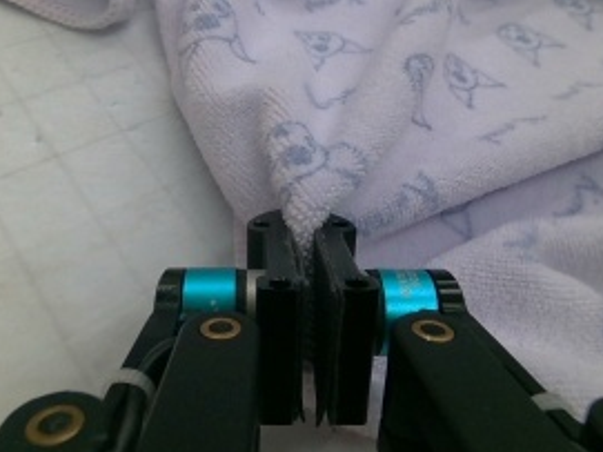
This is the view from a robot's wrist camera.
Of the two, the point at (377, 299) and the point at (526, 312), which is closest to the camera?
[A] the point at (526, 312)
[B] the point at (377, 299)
[B] the point at (377, 299)
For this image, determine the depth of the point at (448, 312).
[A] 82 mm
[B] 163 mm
[A] 82 mm
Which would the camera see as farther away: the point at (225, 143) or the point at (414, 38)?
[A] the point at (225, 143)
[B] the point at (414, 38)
[B] the point at (414, 38)
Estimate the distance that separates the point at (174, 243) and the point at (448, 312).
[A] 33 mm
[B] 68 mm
[B] 68 mm
